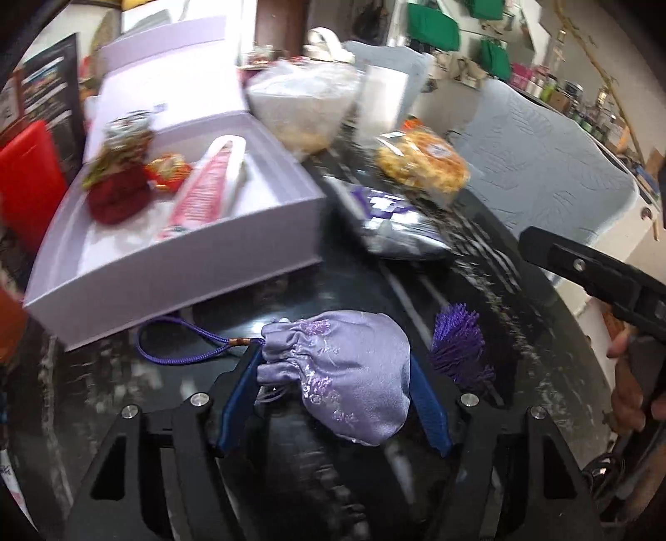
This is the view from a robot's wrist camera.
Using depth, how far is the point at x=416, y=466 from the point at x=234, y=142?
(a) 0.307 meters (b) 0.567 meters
(a)

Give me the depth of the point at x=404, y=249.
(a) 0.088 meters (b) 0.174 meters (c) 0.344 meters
(b)

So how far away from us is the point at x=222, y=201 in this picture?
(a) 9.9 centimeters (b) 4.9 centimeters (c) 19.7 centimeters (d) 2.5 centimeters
(c)

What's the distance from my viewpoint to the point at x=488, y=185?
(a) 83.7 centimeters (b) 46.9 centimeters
(b)

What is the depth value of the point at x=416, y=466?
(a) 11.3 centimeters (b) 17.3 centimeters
(a)

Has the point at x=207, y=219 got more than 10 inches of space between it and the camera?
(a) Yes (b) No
(b)

